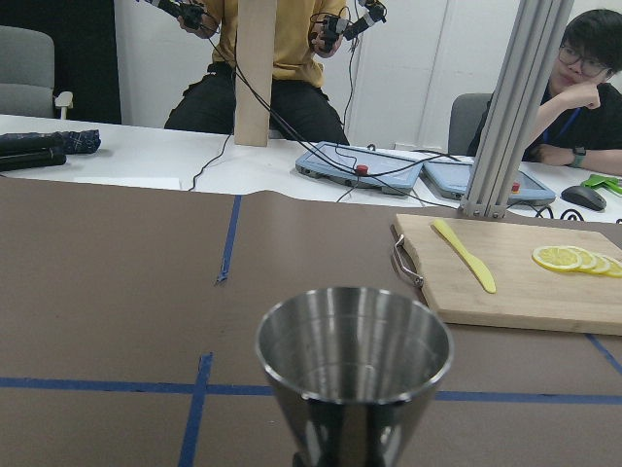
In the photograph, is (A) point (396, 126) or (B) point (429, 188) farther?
(A) point (396, 126)

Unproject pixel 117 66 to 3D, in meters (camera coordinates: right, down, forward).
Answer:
(-0.957, -0.833, 2.220)

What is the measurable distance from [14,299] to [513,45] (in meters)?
0.678

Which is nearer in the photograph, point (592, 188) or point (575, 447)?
point (575, 447)

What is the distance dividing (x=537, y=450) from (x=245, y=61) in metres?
1.110

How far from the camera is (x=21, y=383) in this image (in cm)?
35.0

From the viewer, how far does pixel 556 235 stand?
2.203 ft

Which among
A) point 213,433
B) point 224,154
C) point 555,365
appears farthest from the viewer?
point 224,154

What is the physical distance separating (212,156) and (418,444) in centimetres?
97.5

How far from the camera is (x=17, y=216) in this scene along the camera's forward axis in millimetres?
581

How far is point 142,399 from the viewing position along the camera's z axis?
35.1 cm

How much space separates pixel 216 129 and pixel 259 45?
338 mm

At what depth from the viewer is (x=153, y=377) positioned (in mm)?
371

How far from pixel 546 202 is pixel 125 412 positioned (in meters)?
1.075

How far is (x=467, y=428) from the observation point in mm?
360

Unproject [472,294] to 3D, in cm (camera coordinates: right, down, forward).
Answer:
(17.9, 6.5, 50.3)

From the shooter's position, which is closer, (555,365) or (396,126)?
(555,365)

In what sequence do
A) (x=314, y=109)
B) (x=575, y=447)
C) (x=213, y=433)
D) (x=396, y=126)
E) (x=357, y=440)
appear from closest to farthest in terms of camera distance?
1. (x=357, y=440)
2. (x=213, y=433)
3. (x=575, y=447)
4. (x=314, y=109)
5. (x=396, y=126)

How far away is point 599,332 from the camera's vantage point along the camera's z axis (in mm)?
488

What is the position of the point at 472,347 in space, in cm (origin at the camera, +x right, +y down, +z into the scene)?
(16.0, 11.1, 44.9)

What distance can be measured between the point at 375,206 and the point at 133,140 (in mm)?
786

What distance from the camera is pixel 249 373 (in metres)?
0.388

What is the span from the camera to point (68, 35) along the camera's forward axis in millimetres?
2108
